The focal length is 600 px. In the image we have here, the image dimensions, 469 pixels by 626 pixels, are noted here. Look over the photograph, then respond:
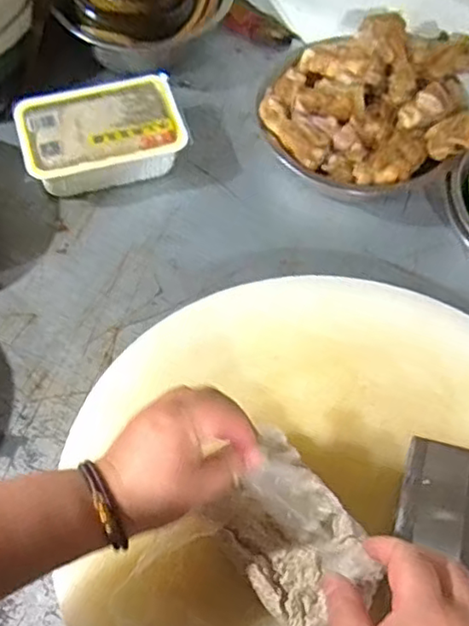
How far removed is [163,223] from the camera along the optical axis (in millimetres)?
633

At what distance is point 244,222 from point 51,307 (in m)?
0.21

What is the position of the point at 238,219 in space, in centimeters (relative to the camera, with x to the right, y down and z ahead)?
(0.1, -8.9, 64.2)

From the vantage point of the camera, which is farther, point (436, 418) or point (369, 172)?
point (369, 172)

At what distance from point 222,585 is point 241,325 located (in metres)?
0.21

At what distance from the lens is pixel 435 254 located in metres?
0.64

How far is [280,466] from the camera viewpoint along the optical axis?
0.41m

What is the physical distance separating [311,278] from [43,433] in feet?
0.87

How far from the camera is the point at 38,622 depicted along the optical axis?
41.1 centimetres

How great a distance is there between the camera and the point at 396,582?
0.32 meters

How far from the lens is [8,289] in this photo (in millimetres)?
577

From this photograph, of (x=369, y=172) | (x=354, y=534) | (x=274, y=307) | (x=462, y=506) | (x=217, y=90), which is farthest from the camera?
(x=217, y=90)

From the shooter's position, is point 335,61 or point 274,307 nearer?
point 274,307

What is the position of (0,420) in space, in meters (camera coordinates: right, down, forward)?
(-0.205, 0.092, 0.498)

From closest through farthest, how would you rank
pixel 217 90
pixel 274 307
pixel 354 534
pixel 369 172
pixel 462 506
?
pixel 354 534
pixel 462 506
pixel 274 307
pixel 369 172
pixel 217 90

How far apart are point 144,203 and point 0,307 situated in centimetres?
18.3

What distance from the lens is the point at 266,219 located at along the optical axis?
645 mm

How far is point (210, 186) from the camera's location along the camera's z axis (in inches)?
26.18

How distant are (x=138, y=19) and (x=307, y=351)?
0.42 m

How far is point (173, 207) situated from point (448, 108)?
265 mm

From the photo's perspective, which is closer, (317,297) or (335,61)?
(317,297)

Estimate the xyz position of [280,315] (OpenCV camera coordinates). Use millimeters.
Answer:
(36, 5, 516)

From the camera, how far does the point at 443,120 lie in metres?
0.62
